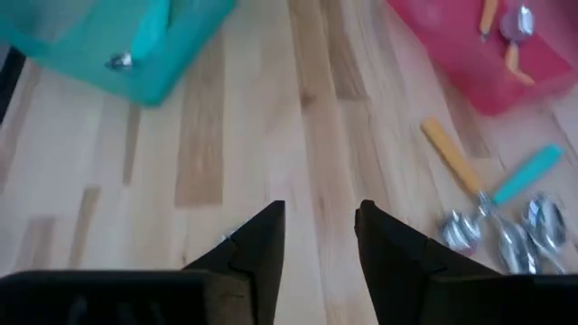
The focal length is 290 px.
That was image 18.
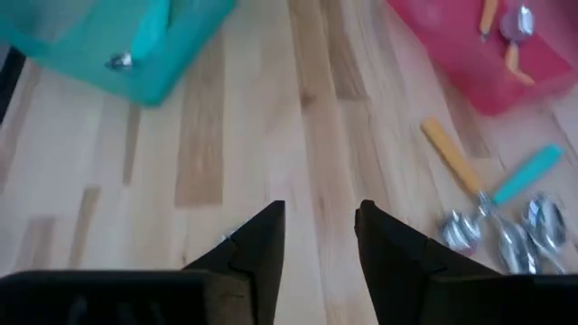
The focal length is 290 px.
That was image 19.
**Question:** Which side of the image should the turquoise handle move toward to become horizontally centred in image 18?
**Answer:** left

